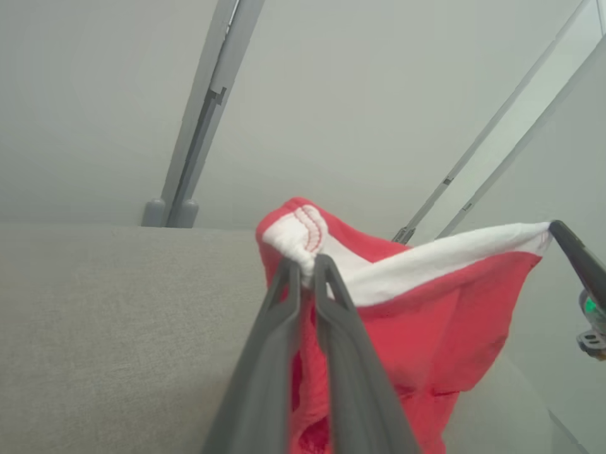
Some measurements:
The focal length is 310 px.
Question: Find the depth of the spot at pixel (53, 416).
1) 18.9 cm
2) 30.4 cm
3) 48.8 cm
4) 11.8 cm
Answer: 1)

Question: ok so the spot at pixel (520, 152) and the spot at pixel (45, 215), which one is further away from the camera in this shot
1) the spot at pixel (520, 152)
2) the spot at pixel (45, 215)
Answer: 1)

Question: Distance of the spot at pixel (529, 182) from the lens?
1) 104.1 cm
2) 52.5 cm
Answer: 1)

Question: Work out how far the spot at pixel (231, 267) is from the spot at pixel (520, 152).
1) 27.0 cm
2) 55.4 cm
3) 113.6 cm
Answer: 3)

Question: what depth is the spot at pixel (231, 267) at
1) 21.2 cm
2) 11.6 cm
3) 38.8 cm
4) 71.1 cm
Answer: 3)

Question: Can you tell me whether the spot at pixel (132, 437) or the spot at pixel (300, 70) is closer to the camera?
1) the spot at pixel (300, 70)
2) the spot at pixel (132, 437)
Answer: 2)

